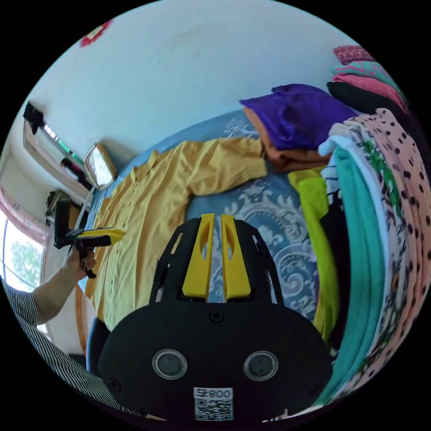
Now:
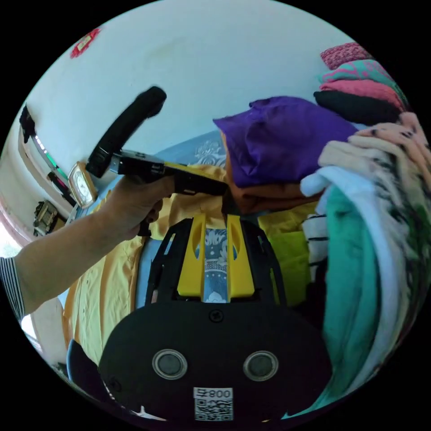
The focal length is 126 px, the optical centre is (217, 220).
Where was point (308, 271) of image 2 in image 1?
[327, 198]
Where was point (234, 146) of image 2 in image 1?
[269, 121]
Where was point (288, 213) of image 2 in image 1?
[309, 171]
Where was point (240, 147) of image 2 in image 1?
[275, 123]
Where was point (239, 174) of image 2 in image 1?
[275, 141]
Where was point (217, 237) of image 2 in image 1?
[259, 186]
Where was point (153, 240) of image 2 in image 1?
[199, 194]
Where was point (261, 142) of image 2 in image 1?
[292, 121]
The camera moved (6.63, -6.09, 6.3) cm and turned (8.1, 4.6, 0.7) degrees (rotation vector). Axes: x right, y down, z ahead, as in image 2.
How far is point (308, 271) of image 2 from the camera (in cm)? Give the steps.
Same point in image 1: (327, 198)
Lens distortion: too large to triangulate
Estimated depth ~ 9.5 cm
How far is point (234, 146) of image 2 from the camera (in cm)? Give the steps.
Same point in image 1: (269, 121)
Lens distortion: too large to triangulate
Estimated depth ~ 18.5 cm
